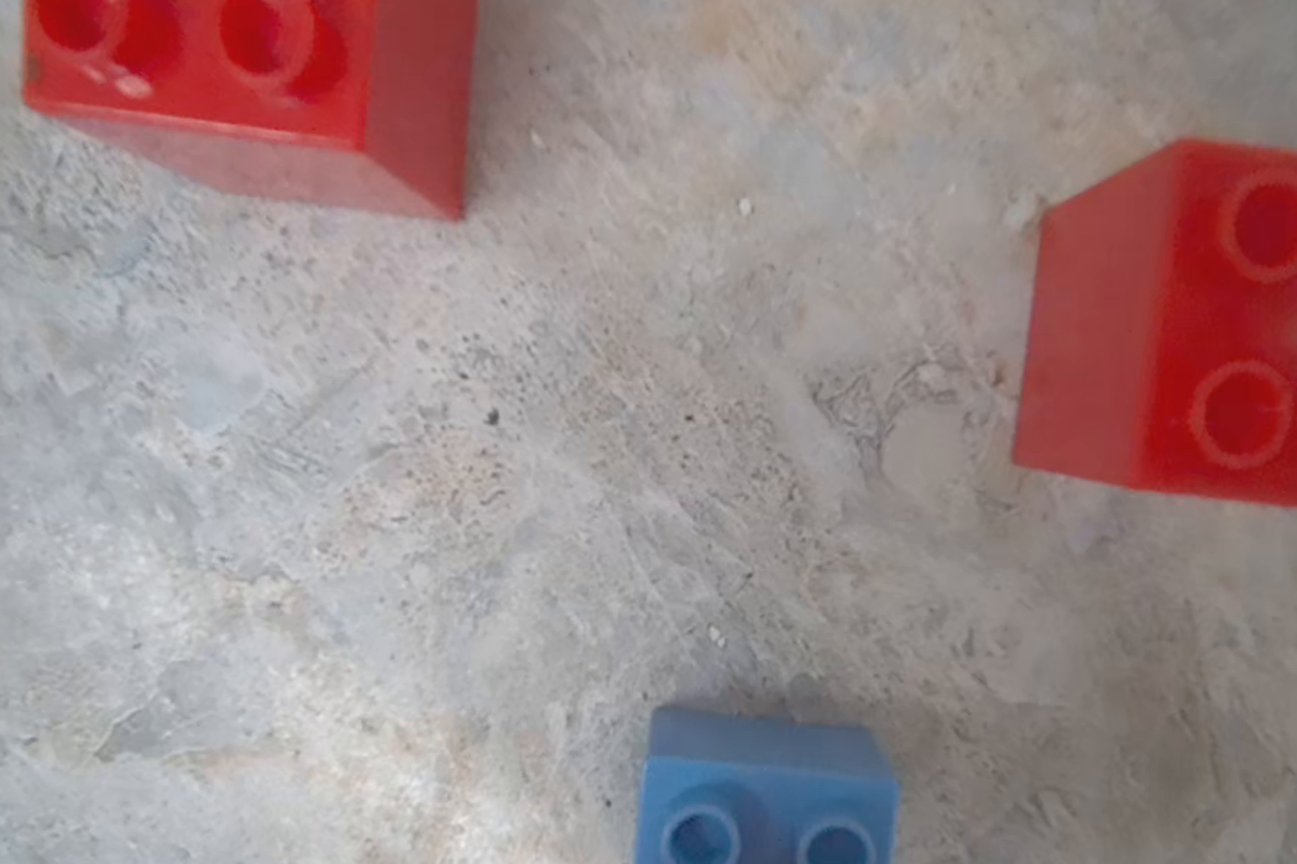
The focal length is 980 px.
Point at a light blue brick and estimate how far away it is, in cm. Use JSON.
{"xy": [769, 800], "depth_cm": 11.4}
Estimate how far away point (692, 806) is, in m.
0.11
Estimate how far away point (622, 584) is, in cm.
13.3
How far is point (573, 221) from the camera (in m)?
0.13
